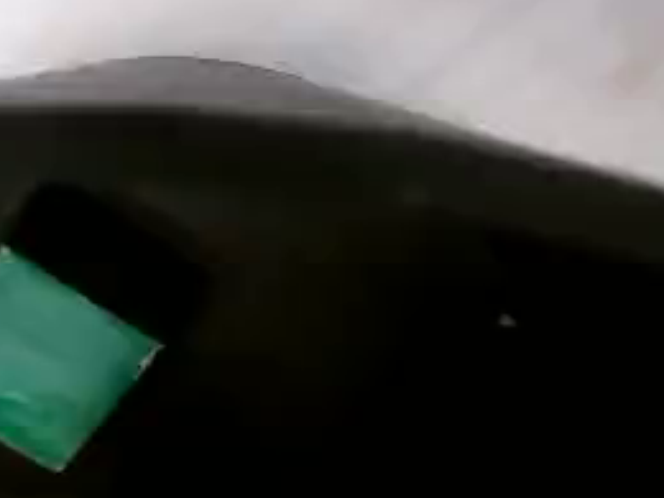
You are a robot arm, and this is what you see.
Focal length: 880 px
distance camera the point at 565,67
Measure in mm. 130 mm.
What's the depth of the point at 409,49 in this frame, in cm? 12.4 cm.
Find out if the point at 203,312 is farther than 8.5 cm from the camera Yes.
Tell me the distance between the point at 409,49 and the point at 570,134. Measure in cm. 2.5 cm.
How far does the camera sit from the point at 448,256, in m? 0.139 m.
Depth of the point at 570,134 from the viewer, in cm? 13.3 cm.
